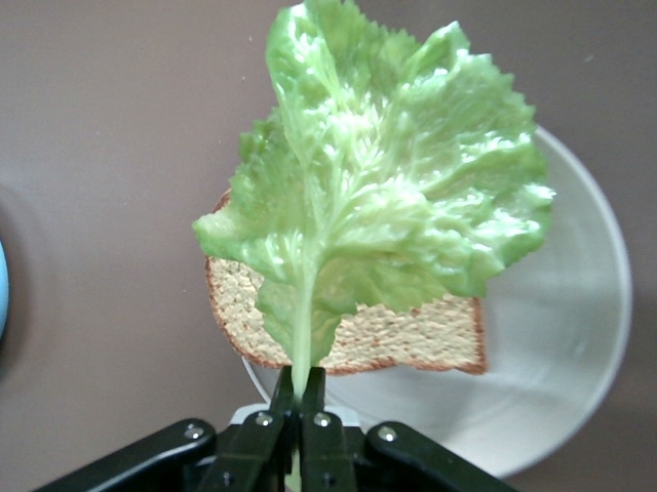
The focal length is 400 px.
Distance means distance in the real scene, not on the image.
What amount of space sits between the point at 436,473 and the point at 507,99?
11.6cm

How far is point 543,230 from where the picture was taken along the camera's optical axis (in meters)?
0.13

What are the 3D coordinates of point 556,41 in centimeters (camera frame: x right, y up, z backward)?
(11.2, 10.2, -19.4)

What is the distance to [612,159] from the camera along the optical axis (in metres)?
0.19

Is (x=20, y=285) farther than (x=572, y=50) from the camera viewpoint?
Yes

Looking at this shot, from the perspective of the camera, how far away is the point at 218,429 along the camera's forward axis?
0.878 feet

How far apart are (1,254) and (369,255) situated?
13.75 inches

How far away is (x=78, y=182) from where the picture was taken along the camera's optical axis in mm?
308

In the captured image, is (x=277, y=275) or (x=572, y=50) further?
(x=572, y=50)

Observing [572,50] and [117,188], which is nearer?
[572,50]

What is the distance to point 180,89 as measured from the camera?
27.3 centimetres

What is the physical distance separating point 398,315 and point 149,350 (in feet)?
0.64

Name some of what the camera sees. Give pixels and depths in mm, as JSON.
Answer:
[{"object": "bread slice", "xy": [411, 338], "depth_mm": 197}, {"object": "lettuce leaf", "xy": [381, 205], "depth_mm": 132}, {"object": "beige plate", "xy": [575, 338], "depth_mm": 181}]

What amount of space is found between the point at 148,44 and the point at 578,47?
0.27m

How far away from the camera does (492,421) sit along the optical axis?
0.20m

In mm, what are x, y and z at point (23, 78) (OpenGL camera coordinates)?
(-256, 141, -328)

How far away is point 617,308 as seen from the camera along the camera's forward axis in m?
0.17

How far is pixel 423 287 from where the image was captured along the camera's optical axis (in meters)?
0.14
